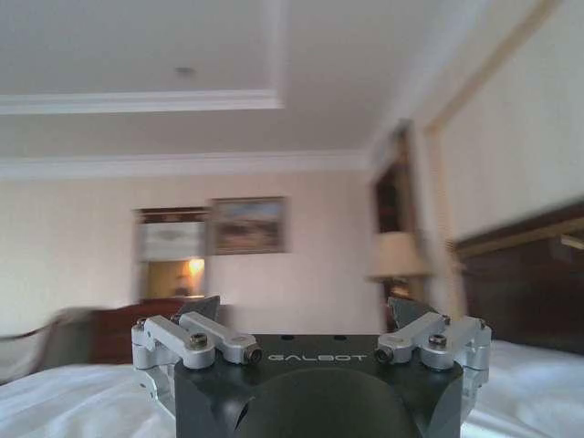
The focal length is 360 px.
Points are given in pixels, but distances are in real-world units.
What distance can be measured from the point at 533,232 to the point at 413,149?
1385mm

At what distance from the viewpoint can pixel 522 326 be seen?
4.683ft

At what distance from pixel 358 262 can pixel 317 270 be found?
0.420 m

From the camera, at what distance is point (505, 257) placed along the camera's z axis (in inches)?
59.83

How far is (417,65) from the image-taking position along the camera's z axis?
93.81 inches

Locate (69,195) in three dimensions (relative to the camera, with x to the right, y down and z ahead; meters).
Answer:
(-2.226, -0.266, 3.619)

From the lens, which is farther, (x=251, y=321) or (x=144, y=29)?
(x=251, y=321)

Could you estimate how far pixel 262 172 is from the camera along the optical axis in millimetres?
3744

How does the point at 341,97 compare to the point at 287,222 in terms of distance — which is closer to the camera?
the point at 341,97

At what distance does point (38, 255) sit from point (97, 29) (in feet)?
7.824

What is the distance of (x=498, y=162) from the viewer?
1.597m

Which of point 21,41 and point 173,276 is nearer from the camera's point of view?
point 21,41

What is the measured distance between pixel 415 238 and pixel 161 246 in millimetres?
2369

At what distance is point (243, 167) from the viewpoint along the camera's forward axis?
12.301 ft

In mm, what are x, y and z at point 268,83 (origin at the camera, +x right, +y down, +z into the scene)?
(-151, -1077, 2775)

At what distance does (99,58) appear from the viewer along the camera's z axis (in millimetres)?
2403

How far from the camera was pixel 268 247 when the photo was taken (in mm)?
3574

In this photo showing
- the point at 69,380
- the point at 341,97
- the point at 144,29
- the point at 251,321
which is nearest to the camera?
the point at 69,380

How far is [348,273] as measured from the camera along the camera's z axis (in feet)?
11.612

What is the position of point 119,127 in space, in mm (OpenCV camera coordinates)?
(-1462, -823, 3092)

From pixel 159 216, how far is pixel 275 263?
1.251 metres

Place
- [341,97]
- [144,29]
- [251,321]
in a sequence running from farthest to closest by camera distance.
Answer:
1. [251,321]
2. [341,97]
3. [144,29]

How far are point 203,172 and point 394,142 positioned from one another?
193.5 cm
